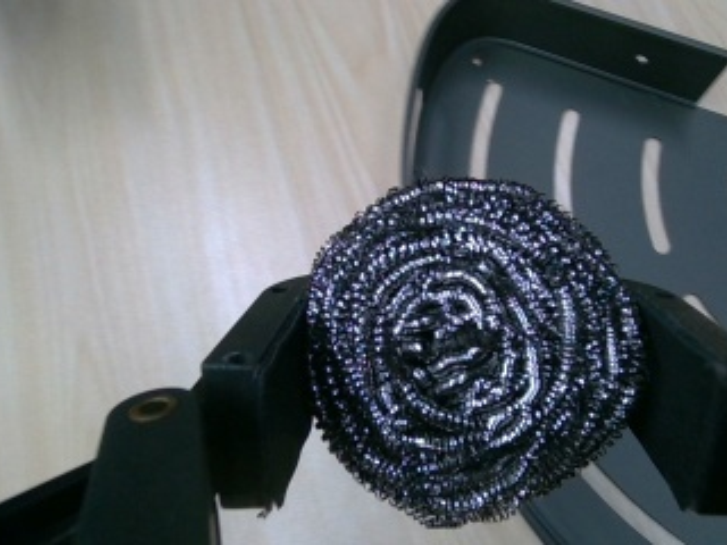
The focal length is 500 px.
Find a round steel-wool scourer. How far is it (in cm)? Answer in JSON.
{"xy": [478, 350], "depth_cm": 6.9}
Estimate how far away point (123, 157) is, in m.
0.261
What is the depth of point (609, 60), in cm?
23.1
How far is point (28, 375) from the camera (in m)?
0.239
